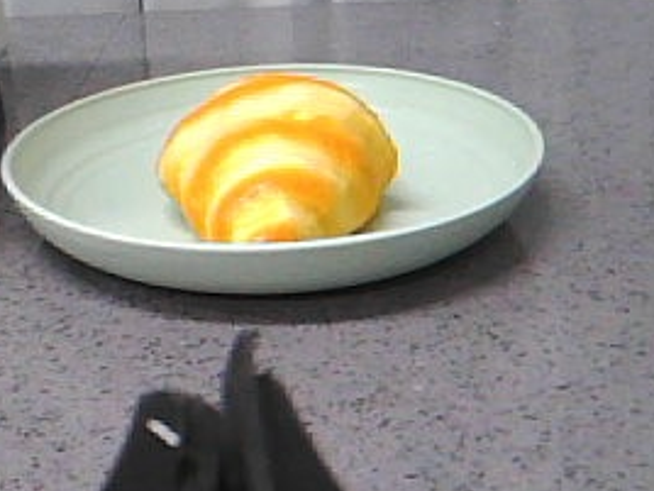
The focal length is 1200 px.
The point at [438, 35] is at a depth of 678 mm.
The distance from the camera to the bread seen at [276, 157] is 389 mm.
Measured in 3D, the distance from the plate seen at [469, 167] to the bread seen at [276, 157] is 102 mm.
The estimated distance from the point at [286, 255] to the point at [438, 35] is 353 mm.
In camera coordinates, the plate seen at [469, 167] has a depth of 463 mm.
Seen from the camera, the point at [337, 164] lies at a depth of 398 mm.
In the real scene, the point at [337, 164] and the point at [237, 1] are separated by 386 mm, point to point.
